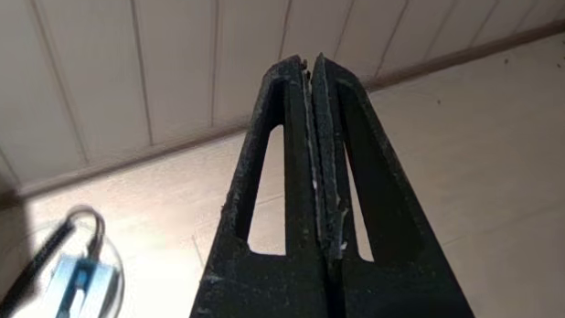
Does pixel (165, 109) appear deeper in the image than pixel (30, 27)? Yes or no?
Yes.

Does pixel (203, 69) appear deeper in the image than pixel (94, 18)? Yes or no?
Yes.

please estimate depth for pixel (235, 102)
Report lengths in inches.
38.7

Find out if pixel (39, 143) is farther than 80 inches from the camera
Yes or no?
No.

Give me the range from the camera to pixel (111, 135). Report lengths in inches.
36.6

How far is it from pixel (111, 135) over to pixel (39, 143) (inches)?
4.3

Estimate the true distance between pixel (203, 69) and pixel (165, 109). Report lengths in inches.
3.9

